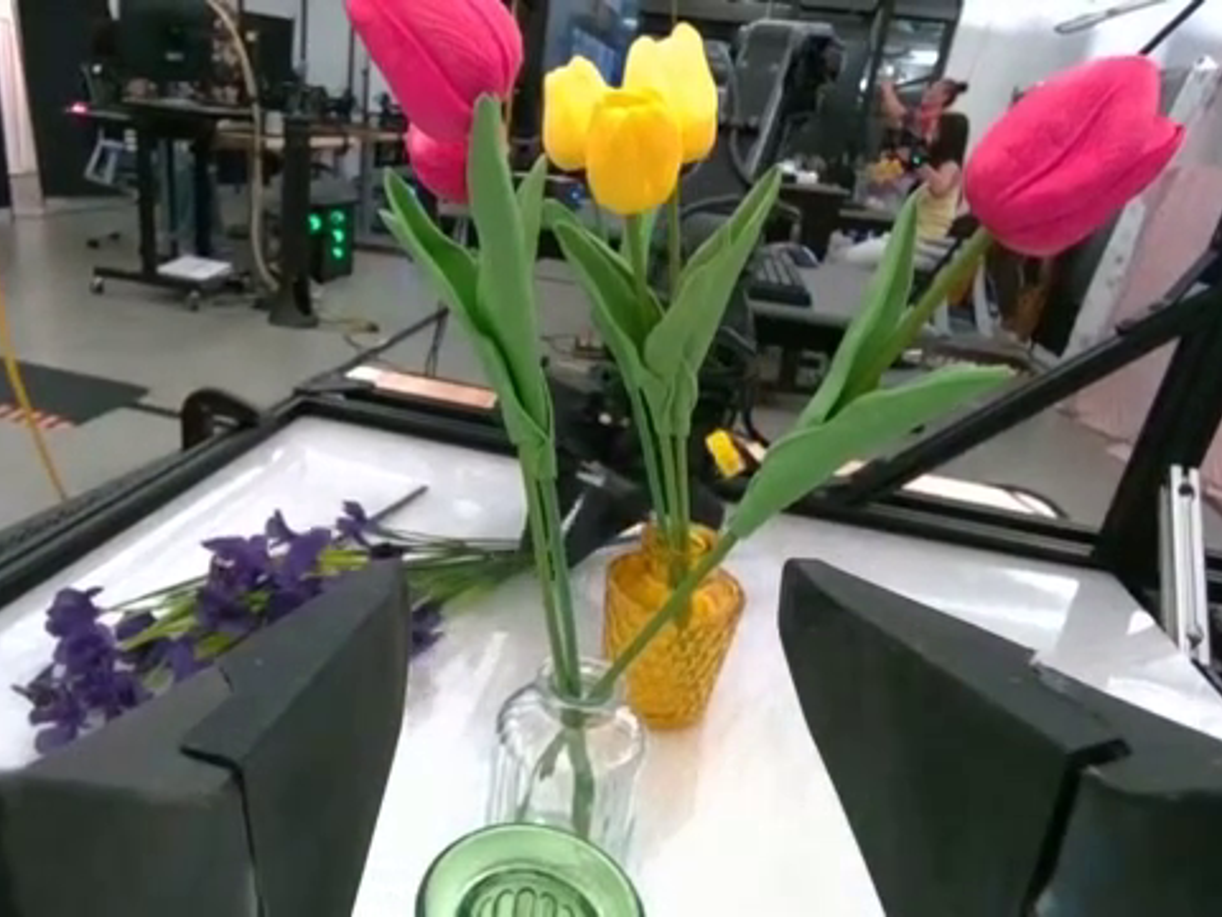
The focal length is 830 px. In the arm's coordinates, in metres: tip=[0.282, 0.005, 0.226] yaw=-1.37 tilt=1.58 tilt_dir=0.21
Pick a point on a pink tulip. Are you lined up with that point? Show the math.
Pink tulip: pixel (1070, 154)
Going straight down, the gripper lands: below the image
Error right in the image ≈ 0.110 m
Error up in the image ≈ 0.109 m
Image right, in the arm's axes = (cos(yaw), sin(yaw)) = (cos(-1.37), sin(-1.37)) = (0.199, -0.980)
Image up, in the arm's axes = (-sin(yaw), cos(yaw)) = (0.980, 0.199)
Move = error right × image right + error up × image up = 0.110 × (0.199, -0.980) + 0.109 × (0.980, 0.199) = (0.129, -0.086) m
New position = tip + move = (0.282, 0.005) + (0.129, -0.086) = (0.411, -0.081) m
Distance to move = √(0.129² + (-0.086)²) = 0.155 m
Lined up (within 0.02 m)? 0.155 ≥ 0.02, so no
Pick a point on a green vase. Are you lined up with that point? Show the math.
Green vase: pixel (523, 869)
Going straight down, the gripper lands: below the image
Error right in the image ≈ 0.003 m
Error up in the image ≈ 0.053 m
Image right, in the arm's axes = (cos(yaw), sin(yaw)) = (cos(-1.37), sin(-1.37)) = (0.199, -0.980)
Image up, in the arm's axes = (-sin(yaw), cos(yaw)) = (0.980, 0.199)
Move = error right × image right + error up × image up = 0.003 × (0.199, -0.980) + 0.053 × (0.980, 0.199) = (0.053, 0.008) m
New position = tip + move = (0.282, 0.005) + (0.053, 0.008) = (0.335, 0.013) m
Distance to move = √(0.053² + 0.008²) = 0.054 m
Lined up (within 0.02 m)? 0.054 ≥ 0.02, so no
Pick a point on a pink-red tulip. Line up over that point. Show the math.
Pink-red tulip: pixel (439, 156)
Going straight down, the gripper lands: below the image
Error right in the image ≈ -0.039 m
Error up in the image ≈ 0.128 m
Image right, in the arm's axes = (cos(yaw), sin(yaw)) = (cos(-1.37), sin(-1.37)) = (0.199, -0.980)
Image up, in the arm's axes = (-sin(yaw), cos(yaw)) = (0.980, 0.199)
Move = error right × image right + error up × image up = -0.039 × (0.199, -0.980) + 0.128 × (0.980, 0.199) = (0.118, 0.064) m
New position = tip + move = (0.282, 0.005) + (0.118, 0.064) = (0.400, 0.069) m
Distance to move = √(0.118² + 0.064²) = 0.134 m
Lined up before moving (within 0.02 m)? 0.134 ≥ 0.02, so no
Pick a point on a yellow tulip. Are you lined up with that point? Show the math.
Yellow tulip: pixel (635, 151)
Going straight down, the gripper lands: below the image
Error right in the image ≈ 0.019 m
Error up in the image ≈ 0.196 m
Image right, in the arm's axes = (cos(yaw), sin(yaw)) = (cos(-1.37), sin(-1.37)) = (0.199, -0.980)
Image up, in the arm's axes = (-sin(yaw), cos(yaw)) = (0.980, 0.199)
Move = error right × image right + error up × image up = 0.019 × (0.199, -0.980) + 0.196 × (0.980, 0.199) = (0.196, 0.020) m
New position = tip + move = (0.282, 0.005) + (0.196, 0.020) = (0.478, 0.025) m
Distance to move = √(0.196² + 0.020²) = 0.197 m
Lined up (within 0.02 m)? 0.197 ≥ 0.02, so no
